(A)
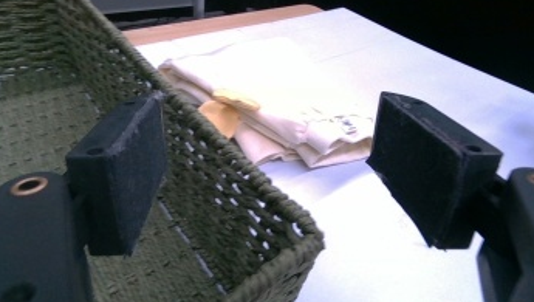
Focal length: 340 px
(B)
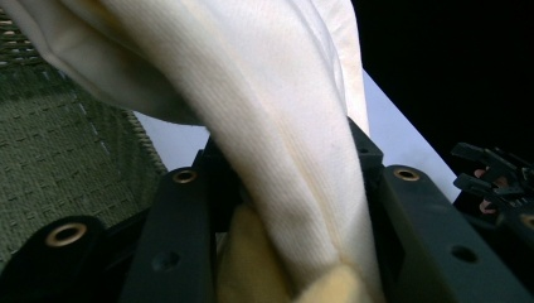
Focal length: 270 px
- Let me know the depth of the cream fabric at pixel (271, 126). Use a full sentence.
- The depth at the cream fabric at pixel (271, 126) is 0.064 m.
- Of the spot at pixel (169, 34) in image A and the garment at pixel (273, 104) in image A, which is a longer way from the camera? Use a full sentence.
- Out of the spot at pixel (169, 34) in image A and the garment at pixel (273, 104) in image A, the one further from the camera is the spot at pixel (169, 34) in image A.
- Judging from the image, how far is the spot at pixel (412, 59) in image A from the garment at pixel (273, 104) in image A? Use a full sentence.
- The distance of the spot at pixel (412, 59) in image A from the garment at pixel (273, 104) in image A is about 0.358 m.
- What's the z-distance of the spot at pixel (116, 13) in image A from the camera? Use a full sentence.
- The image puts the spot at pixel (116, 13) in image A at a depth of 1.626 m.
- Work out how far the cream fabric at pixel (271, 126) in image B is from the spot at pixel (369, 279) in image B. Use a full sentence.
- A string stretched from the cream fabric at pixel (271, 126) in image B to the spot at pixel (369, 279) in image B would measure 0.047 m.
